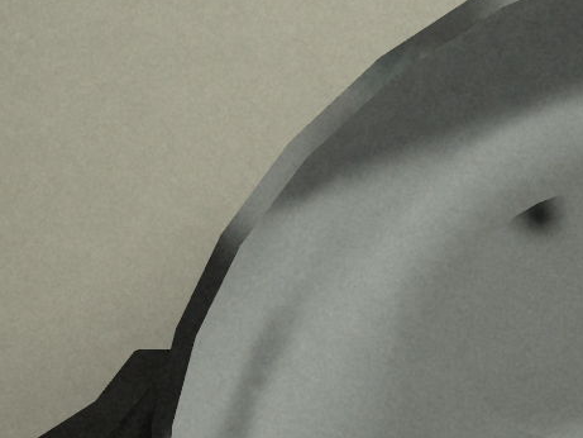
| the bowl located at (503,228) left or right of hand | right |
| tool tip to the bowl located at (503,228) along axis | 0.04 m |
